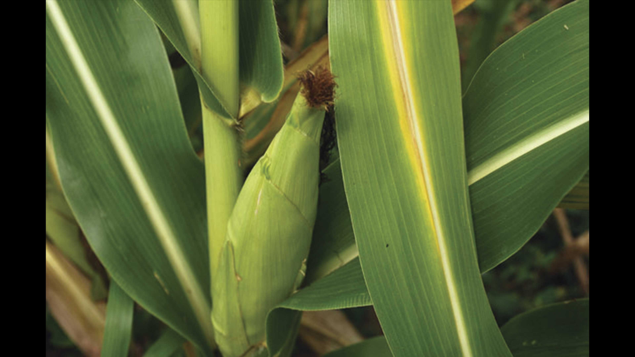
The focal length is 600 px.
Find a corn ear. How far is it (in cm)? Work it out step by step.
Pixel: (268, 234)
Opposite edges: (228, 356), (306, 101)
Size in the image = sqrt((306 - 228)^2 + (356 - 101)^2) = 267 px
True size ≈ 20.5 cm
Distance = focal length * true size / size in the image = 600 * 20.5 / 267 = 46.1 cm
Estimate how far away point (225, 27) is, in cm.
45.7
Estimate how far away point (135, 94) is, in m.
0.525
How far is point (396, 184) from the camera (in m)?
0.452
